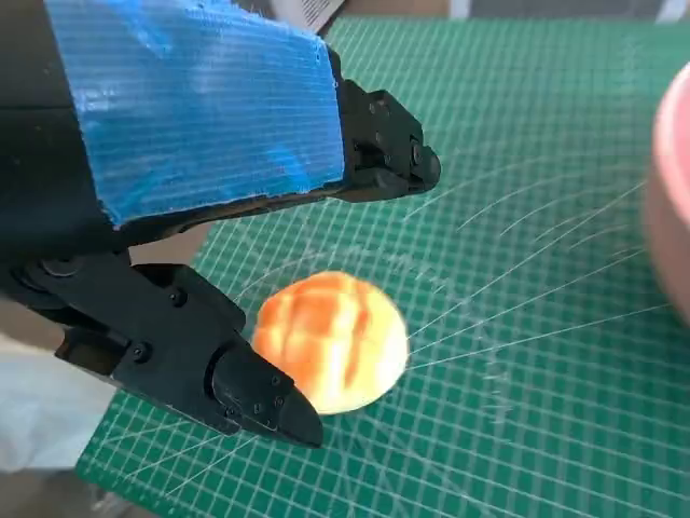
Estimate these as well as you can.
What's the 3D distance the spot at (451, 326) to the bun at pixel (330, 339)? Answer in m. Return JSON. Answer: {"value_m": 0.075}
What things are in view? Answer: A black gripper with blue tape, a round bread-like item, a green cutting mat and part of a pink container are in view.
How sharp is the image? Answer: Somewhat soft and blurry
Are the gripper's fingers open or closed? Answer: Open
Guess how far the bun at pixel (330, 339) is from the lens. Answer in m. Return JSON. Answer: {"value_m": 0.196}
